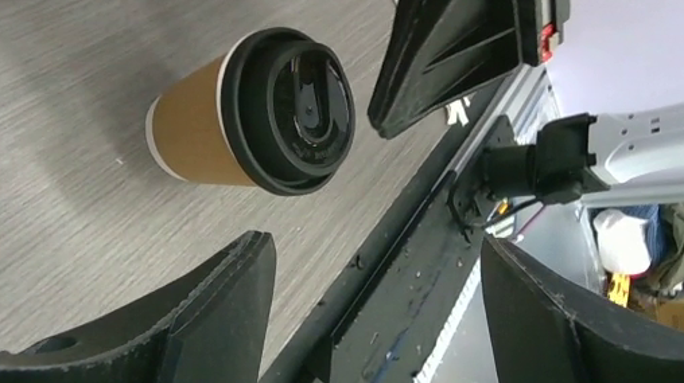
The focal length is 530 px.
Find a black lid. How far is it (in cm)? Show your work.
Position in the image: (288, 120)
Edges: (288, 30), (288, 194)
Apparent span = 194 − 30 = 164 px
Real span ≈ 8.7 cm
Depth = focal length × real span / apparent span = 530 × 8.7 / 164 = 28.1 cm
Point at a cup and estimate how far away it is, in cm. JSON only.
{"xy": [261, 117], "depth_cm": 24.8}
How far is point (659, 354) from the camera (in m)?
0.063
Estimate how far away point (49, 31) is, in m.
0.276
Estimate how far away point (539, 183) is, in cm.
58.4
